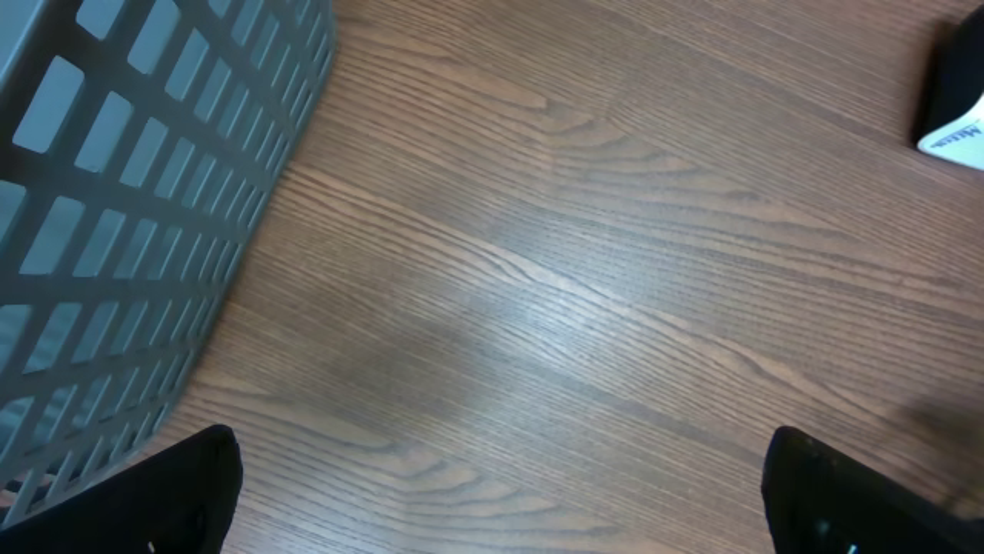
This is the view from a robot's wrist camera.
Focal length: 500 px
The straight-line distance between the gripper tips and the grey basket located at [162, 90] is 0.176 metres.
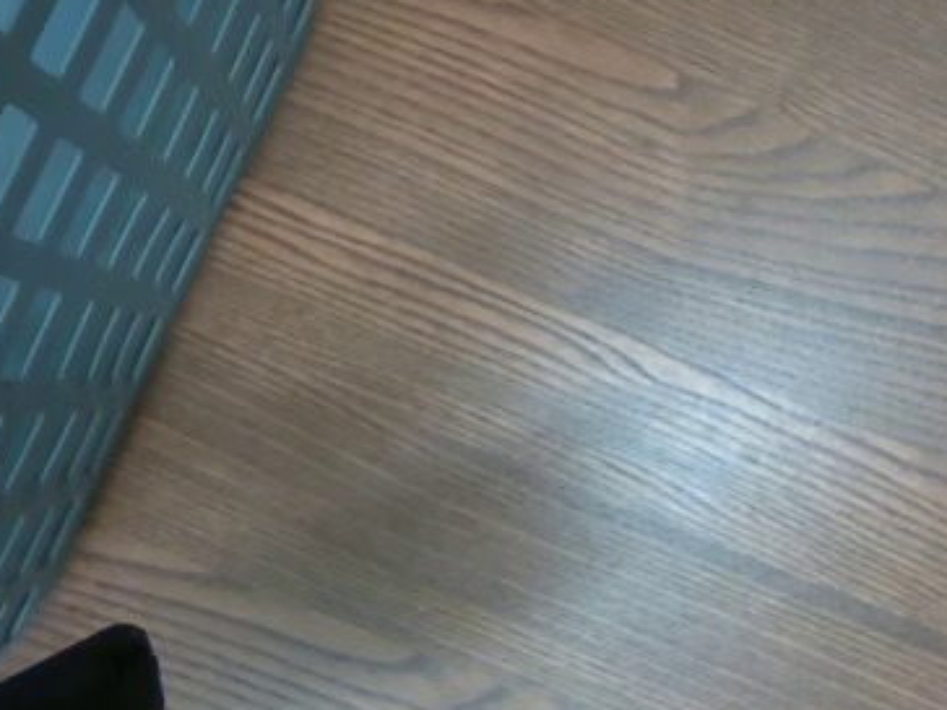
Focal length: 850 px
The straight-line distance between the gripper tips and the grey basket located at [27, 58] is 0.176 metres.
